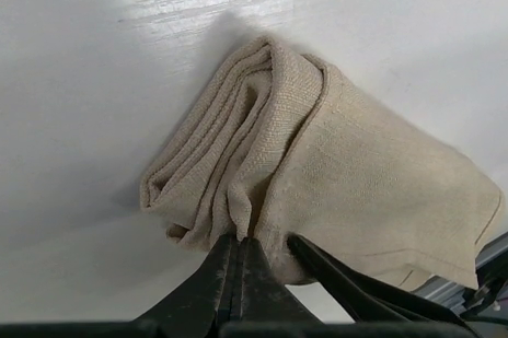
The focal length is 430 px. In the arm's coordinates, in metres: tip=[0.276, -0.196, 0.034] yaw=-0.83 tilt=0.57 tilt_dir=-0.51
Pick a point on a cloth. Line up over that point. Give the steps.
Cloth: at (281, 151)
Where the gripper would land: (240, 243)
Offset right in the picture ≈ 0.020 m
Offset up in the picture ≈ 0.029 m
Picture right, in the arm's axes = (cos(yaw), sin(yaw)) = (cos(-0.83), sin(-0.83)) = (0.675, -0.738)
Picture up, in the arm's axes = (-sin(yaw), cos(yaw)) = (0.738, 0.675)
Move = offset right · picture right + offset up · picture up = 0.020 · (0.675, -0.738) + 0.029 · (0.738, 0.675) = (0.035, 0.005) m
New position = tip + move = (0.276, -0.196) + (0.035, 0.005) = (0.311, -0.191) m
Length of the move = √(0.035² + 0.005²) = 0.035 m
Lined up to begin with (within 0.02 m)? 0.035 ≥ 0.02, so no
